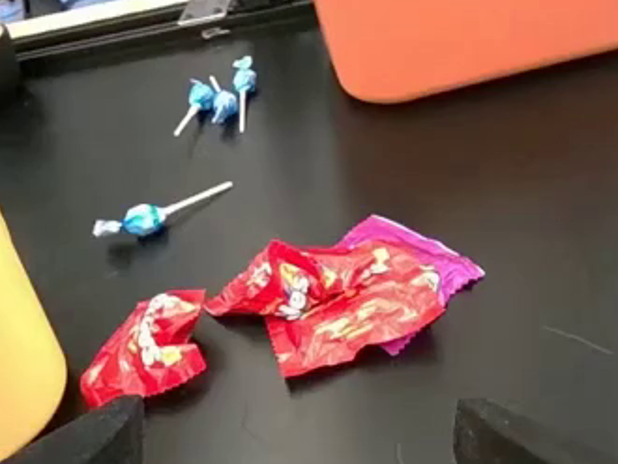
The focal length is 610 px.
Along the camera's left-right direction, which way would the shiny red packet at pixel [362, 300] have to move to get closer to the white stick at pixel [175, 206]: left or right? Left.
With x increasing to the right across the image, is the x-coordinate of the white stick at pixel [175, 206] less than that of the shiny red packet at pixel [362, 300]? Yes.
